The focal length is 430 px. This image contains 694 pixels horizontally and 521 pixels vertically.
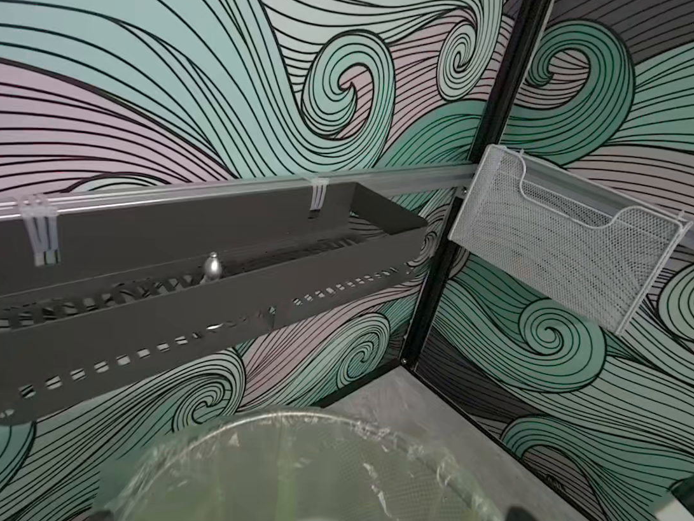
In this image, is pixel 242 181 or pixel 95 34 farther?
pixel 242 181

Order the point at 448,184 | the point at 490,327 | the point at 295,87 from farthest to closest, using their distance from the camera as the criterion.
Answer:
the point at 490,327
the point at 448,184
the point at 295,87

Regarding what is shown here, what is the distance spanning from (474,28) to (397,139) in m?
0.179

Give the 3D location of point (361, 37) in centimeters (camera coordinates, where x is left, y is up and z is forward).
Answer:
(-1.4, 23.1, 48.9)

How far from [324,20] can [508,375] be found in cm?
64.6

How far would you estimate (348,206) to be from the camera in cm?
56.1

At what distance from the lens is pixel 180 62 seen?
1.195ft

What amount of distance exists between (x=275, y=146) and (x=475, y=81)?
365 millimetres

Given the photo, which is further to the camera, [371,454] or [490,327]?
[490,327]

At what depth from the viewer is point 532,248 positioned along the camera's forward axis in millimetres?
678

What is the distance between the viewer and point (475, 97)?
0.692m

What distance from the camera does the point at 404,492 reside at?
0.347m

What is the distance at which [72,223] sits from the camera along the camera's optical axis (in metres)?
0.338

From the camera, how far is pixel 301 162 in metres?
0.508

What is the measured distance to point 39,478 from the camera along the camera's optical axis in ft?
1.366

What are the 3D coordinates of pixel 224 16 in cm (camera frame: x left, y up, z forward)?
(10.9, 19.9, 37.5)

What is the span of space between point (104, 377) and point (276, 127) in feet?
0.979

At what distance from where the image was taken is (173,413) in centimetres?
52.5

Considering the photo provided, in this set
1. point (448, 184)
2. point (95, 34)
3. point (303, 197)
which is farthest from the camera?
point (448, 184)

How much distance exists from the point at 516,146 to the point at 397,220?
1.125 ft

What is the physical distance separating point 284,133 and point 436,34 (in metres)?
0.252

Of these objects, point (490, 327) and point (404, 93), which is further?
point (490, 327)

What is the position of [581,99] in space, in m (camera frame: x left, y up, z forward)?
(-0.335, 0.217, 0.662)
